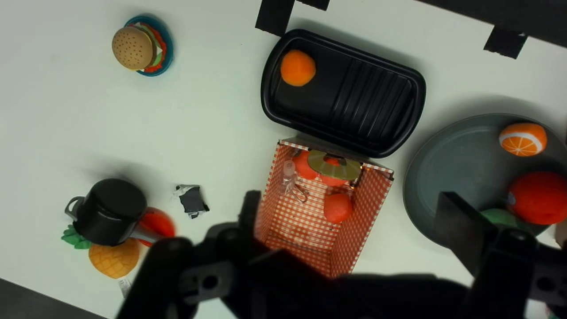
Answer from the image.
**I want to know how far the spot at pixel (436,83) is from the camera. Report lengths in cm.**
51.3 centimeters

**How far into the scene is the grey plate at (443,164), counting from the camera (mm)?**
553 millimeters

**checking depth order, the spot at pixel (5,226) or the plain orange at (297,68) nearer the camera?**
the plain orange at (297,68)

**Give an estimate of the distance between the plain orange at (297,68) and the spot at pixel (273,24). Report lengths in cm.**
8.6 centimeters

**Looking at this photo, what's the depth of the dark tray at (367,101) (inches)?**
21.1 inches

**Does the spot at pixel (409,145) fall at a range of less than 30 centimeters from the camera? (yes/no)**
no

